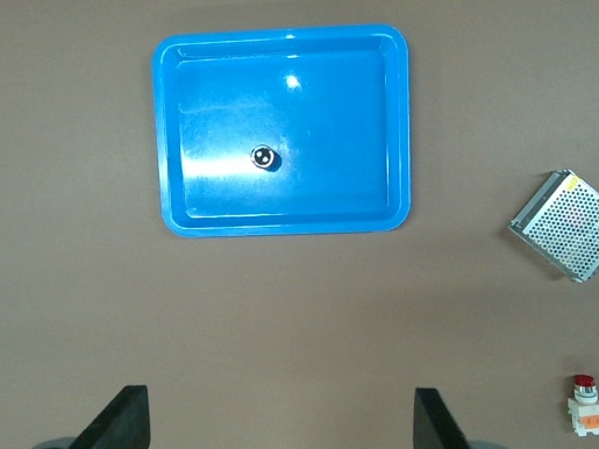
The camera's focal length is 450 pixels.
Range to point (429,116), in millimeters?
It's about 611 millimeters away.
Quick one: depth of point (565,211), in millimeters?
572 millimeters.
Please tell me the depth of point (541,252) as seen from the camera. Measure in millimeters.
That's 586 millimeters.
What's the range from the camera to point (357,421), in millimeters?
Its depth is about 649 millimeters.
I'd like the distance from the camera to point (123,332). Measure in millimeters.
I'd say 657 millimeters.
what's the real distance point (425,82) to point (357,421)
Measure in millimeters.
I get 490 millimeters.
